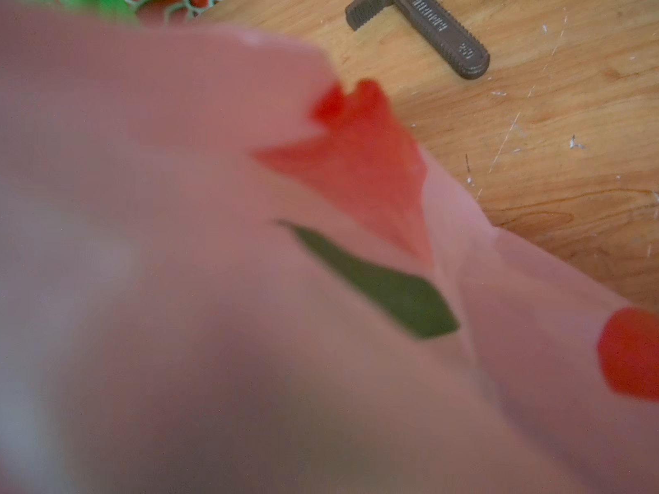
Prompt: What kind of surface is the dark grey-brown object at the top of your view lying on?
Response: A scratched wooden surface

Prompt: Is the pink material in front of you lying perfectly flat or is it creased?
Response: Creased

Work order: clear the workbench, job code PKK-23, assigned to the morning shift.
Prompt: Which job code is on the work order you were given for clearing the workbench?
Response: PKK-23

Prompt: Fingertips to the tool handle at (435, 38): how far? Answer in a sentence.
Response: The tool handle at (435, 38) sits 0.200 meters from the gripper's fingertips.

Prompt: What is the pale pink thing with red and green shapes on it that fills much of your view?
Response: A thin pink sheet or cloth

